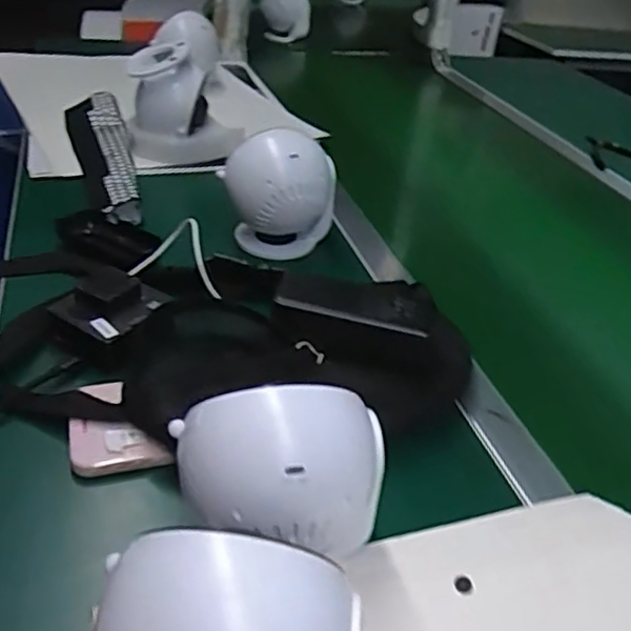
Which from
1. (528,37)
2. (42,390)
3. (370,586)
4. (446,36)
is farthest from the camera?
(528,37)

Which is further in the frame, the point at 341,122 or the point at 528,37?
the point at 528,37

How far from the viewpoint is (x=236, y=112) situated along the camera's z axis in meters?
1.042

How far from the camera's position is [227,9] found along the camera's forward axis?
3.969 feet

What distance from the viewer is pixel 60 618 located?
1.200 ft

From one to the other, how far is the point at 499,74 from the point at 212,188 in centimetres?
91.7

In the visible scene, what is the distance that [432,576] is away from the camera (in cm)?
41.5

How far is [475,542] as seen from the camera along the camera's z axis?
1.438 feet

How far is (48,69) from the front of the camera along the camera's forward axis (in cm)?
120.6

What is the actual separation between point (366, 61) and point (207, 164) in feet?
2.574

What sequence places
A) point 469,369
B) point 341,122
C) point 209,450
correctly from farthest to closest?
point 341,122, point 469,369, point 209,450

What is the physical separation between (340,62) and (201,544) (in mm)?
1384

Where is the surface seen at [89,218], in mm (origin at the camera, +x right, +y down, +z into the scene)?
(-234, -101, 697)

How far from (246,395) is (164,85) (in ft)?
1.937

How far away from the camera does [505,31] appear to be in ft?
6.425

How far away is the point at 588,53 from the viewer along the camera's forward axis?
1.963 m

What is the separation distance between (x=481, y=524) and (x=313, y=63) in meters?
1.251

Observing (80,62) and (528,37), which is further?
(528,37)

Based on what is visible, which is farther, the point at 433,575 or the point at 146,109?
the point at 146,109

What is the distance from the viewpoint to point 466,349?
1.887 ft

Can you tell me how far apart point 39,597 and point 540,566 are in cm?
29.0

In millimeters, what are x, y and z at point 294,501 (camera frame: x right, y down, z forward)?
(-10, 88, 333)

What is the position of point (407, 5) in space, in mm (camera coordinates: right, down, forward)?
(324, -1090, 2323)
